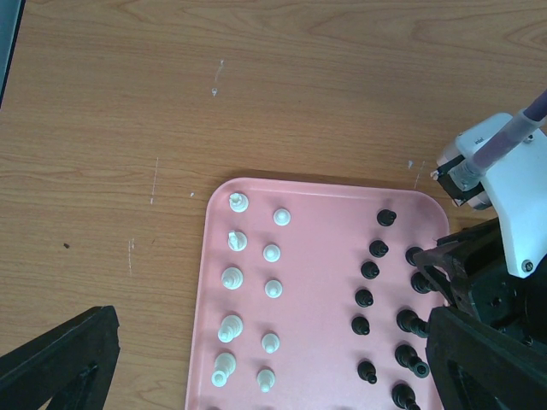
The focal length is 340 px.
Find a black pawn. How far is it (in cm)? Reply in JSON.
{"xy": [407, 358], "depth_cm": 28.6}
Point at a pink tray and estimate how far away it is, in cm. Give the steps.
Pixel: (333, 226)
Edge pixels: (197, 293), (442, 302)
Span in the image = √((442 − 197)² + (302 − 293)²) = 245 px
True span ≈ 22.0 cm
Distance = focal length × true span ÷ span in the image = 340 × 22.0 ÷ 245 = 30.5 cm
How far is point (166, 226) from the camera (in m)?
0.320
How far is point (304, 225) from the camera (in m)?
0.313
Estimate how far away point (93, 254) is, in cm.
32.0
